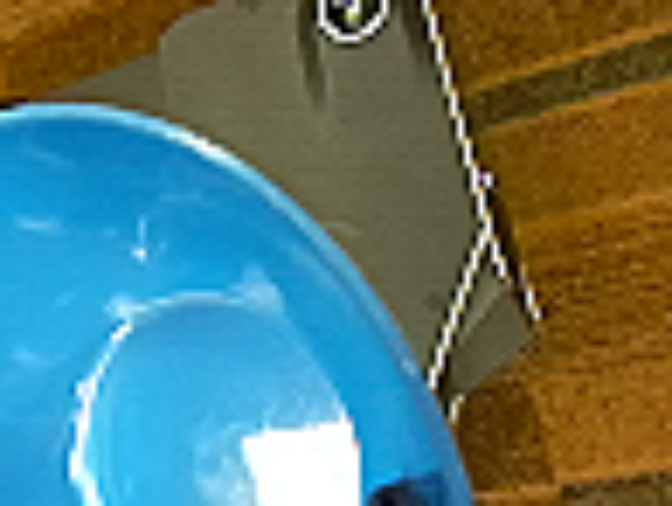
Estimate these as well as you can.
1. How far from the camera would you say the blue bowl seen at [93, 363] is? Answer in inches. No need to be exact. Format: JSON
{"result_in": 7}
2. How far from the camera would you say the point at [315, 45] is? Answer in inches. No need to be exact. Format: JSON
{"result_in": 18}
3. How far from the camera would you say the point at [502, 176] is? Answer in inches. No need to be exact. Format: JSON
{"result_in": 27}
4. How far from the camera would you say the point at [349, 218] is? Answer in inches. No need to be exact. Format: JSON
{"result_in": 18}
5. How far from the camera would you say the point at [3, 350] is? Answer in inches. No need to be exact. Format: JSON
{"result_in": 7}
